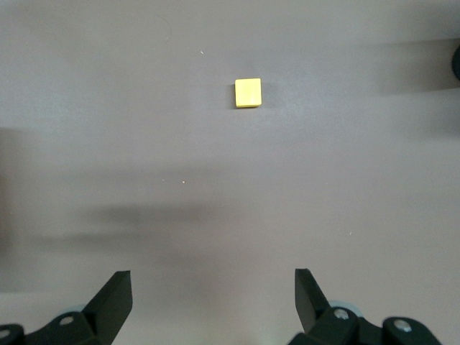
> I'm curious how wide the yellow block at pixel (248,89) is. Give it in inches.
approx. 2.0 inches
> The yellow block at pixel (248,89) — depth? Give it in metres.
approx. 0.539 metres
